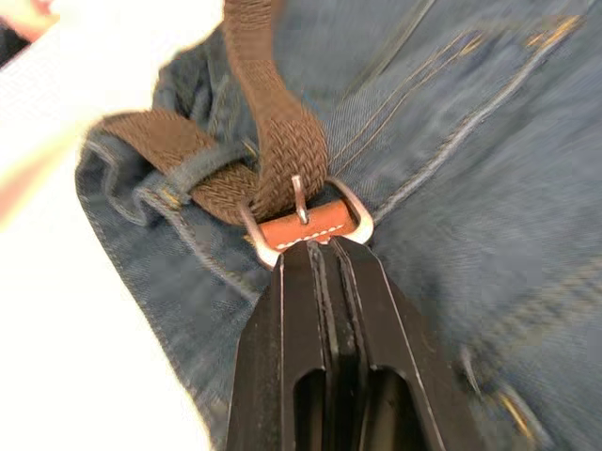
Relative to the camera, pixel (472,199) sits at a depth of 117 mm.
The z-distance from the camera to pixel (436,375) is 56 mm.
Measured in 3D, the distance from pixel (508,58) to pixel (352,146) is 69 mm.
Ranking pixel (188,235) and pixel (352,146) by depth, the farther comes out as pixel (352,146).
The distance between the lens and pixel (145,254) is 137 mm.
